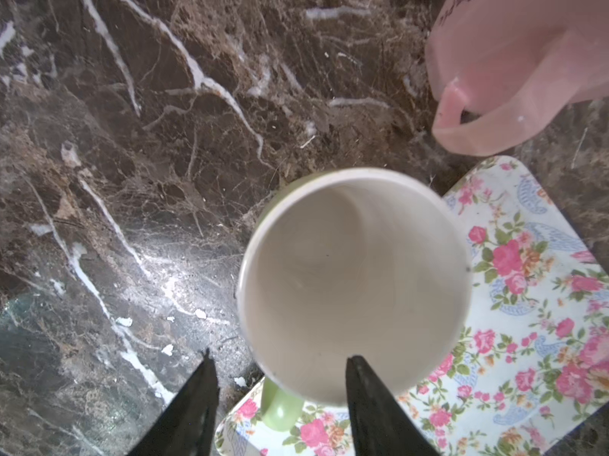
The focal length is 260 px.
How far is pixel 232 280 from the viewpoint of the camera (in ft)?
0.625

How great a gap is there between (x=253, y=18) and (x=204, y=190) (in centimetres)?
10.9

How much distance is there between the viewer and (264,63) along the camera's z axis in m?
0.167

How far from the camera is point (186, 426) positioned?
0.064 metres

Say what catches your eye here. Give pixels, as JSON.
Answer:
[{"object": "green mug", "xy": [353, 285]}]

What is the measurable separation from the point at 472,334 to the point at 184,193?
244mm

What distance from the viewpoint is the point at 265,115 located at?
0.566ft

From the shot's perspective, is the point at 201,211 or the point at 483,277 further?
the point at 483,277

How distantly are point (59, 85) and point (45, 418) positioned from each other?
0.245 m

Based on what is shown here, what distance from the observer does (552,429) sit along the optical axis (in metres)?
0.229

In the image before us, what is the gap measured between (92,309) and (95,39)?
0.581 ft

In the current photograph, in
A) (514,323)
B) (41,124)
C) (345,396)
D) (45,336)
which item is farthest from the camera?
(514,323)

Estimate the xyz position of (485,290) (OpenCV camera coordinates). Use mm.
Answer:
(138, 45, 211)

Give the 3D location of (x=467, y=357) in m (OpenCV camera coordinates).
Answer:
(0.130, 0.097, 0.220)

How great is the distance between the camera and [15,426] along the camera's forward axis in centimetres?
19.2

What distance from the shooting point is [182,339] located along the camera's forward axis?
0.637ft

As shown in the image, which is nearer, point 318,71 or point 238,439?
point 318,71

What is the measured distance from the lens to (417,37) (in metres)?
0.176
